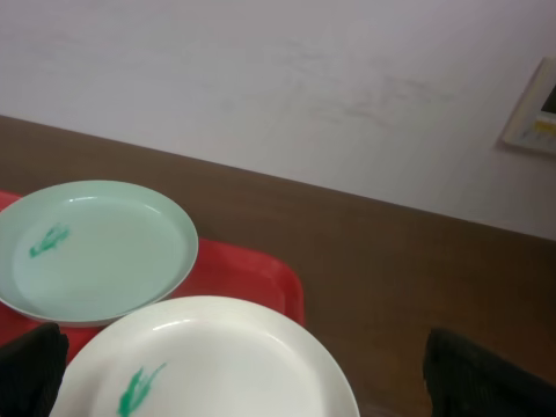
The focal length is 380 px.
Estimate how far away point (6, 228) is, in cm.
34.5
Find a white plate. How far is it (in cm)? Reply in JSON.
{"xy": [224, 359], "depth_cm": 28.2}
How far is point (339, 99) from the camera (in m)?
0.57
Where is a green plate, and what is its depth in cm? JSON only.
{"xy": [87, 254], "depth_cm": 36.0}
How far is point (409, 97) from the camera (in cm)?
55.7
